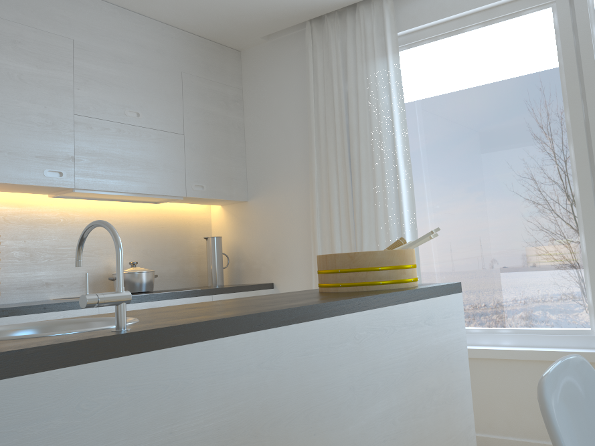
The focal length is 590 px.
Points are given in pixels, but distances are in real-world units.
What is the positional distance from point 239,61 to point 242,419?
3565 millimetres

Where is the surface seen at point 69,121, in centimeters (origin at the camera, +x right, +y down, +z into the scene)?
(-125, -56, 326)

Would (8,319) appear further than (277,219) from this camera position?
No

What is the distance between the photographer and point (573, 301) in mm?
3089

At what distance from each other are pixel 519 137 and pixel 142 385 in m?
2.76

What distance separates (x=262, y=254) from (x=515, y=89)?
203 cm

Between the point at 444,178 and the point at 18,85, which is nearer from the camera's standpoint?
the point at 18,85

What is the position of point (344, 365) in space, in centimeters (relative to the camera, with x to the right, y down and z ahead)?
(13, 38, 161)

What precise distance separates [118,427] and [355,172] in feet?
9.22

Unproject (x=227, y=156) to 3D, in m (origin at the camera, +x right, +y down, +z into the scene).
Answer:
(-0.50, -0.48, 4.23)

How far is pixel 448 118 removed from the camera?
3.52 m

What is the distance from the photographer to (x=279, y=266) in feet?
13.7

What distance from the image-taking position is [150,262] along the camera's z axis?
4.10 m

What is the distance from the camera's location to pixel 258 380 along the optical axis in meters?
1.33

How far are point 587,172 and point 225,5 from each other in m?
2.33

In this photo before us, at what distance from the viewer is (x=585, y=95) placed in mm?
3028

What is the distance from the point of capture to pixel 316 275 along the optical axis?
388cm

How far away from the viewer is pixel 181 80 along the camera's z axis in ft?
12.9

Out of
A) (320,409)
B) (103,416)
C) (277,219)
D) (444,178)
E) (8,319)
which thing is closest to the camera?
(103,416)

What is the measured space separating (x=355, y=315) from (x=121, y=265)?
753mm

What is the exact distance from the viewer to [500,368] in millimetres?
3225

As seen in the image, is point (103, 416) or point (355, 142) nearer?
point (103, 416)

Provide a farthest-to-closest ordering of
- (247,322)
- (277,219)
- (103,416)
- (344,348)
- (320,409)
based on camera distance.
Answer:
(277,219) > (344,348) > (320,409) > (247,322) > (103,416)
